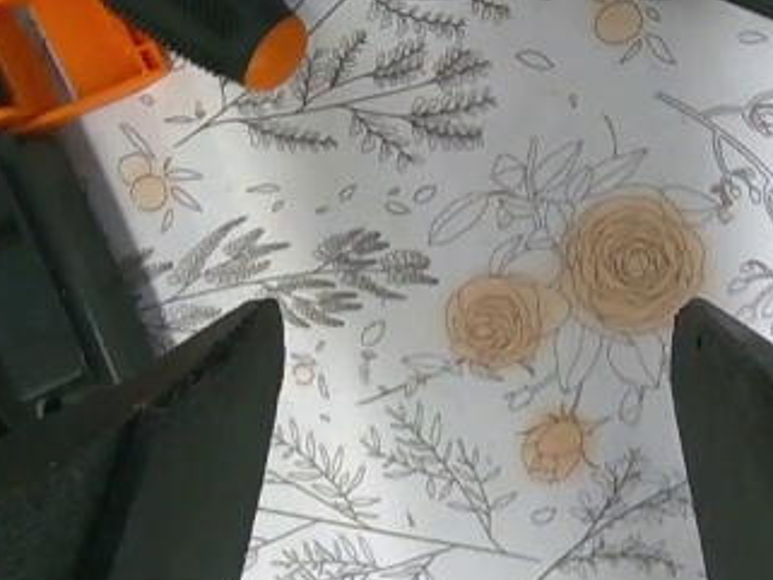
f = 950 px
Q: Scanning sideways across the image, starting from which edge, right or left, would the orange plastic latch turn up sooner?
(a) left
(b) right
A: a
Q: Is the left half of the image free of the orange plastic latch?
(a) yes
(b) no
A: b
